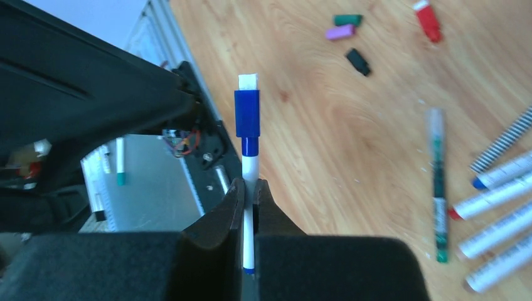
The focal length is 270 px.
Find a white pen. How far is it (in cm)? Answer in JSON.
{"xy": [250, 164], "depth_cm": 13.8}
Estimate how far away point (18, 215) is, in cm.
178.7
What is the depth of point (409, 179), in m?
0.265
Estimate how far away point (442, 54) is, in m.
0.248
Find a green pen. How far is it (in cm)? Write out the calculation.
Location: (438, 189)
Endpoints: (435, 108), (444, 263)
Size in the image = √((444 - 435)² + (263 - 108)²) = 155 px
Actual size ≈ 14.1 cm
Distance from the camera = focal length × actual size / size in the image = 270 × 14.1 / 155 = 24.6 cm
